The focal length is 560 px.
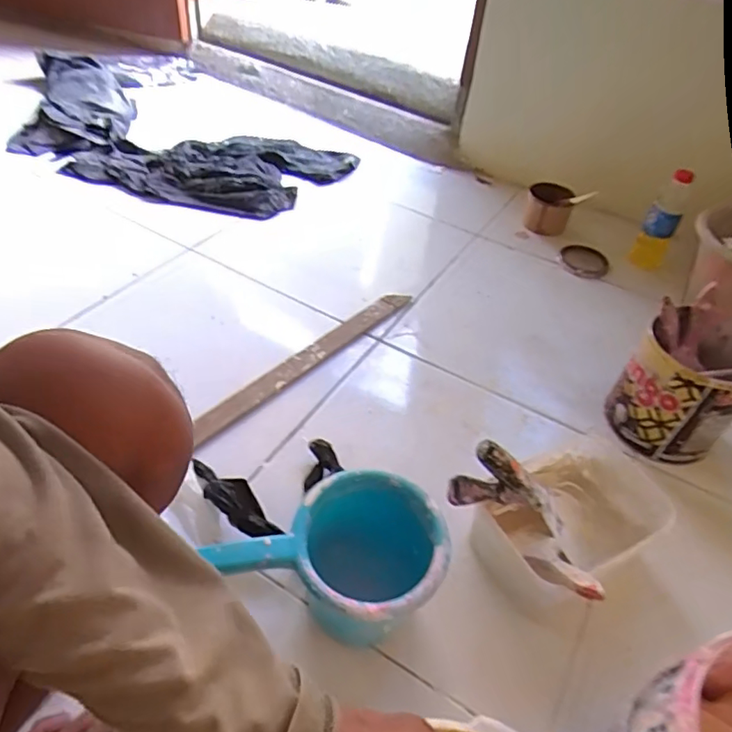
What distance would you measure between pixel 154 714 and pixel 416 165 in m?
1.38

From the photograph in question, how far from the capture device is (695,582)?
654 millimetres

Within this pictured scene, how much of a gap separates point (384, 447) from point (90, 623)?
580mm

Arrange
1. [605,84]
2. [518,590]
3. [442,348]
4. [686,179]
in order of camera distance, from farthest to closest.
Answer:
[605,84], [686,179], [442,348], [518,590]

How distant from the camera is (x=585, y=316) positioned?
1.00 metres

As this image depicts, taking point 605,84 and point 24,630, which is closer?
point 24,630

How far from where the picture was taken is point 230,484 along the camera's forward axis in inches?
24.14

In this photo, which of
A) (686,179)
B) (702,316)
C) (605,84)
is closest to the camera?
(702,316)

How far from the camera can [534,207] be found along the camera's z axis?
118.8 cm

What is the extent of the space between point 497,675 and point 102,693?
1.743 feet

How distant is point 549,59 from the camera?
136.7cm

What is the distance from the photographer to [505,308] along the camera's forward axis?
1003 millimetres

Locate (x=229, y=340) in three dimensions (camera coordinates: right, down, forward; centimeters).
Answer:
(-22.9, -4.2, 93.3)

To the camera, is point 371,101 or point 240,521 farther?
point 371,101

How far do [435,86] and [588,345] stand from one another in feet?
2.94

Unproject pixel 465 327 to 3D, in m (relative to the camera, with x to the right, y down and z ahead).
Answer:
(0.172, -0.066, 0.958)

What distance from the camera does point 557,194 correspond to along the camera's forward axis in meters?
1.19

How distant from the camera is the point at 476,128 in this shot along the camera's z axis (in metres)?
1.46

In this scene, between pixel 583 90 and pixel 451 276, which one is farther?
pixel 583 90

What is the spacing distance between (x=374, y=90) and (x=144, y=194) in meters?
0.76

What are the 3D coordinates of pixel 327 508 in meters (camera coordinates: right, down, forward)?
(-0.040, 0.147, 0.571)

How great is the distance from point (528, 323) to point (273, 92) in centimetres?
117.4

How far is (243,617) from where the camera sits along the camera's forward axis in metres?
0.27
